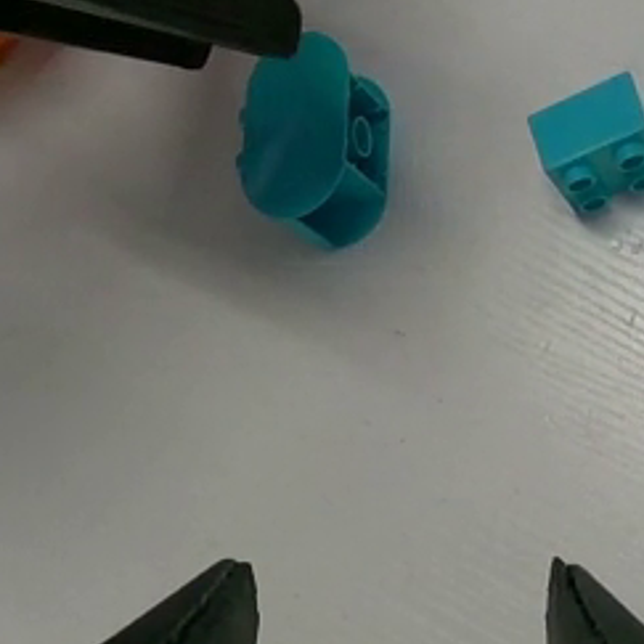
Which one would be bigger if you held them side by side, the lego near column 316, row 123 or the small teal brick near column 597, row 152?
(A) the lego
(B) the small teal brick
A
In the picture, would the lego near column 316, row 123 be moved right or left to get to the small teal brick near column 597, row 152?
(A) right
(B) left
A
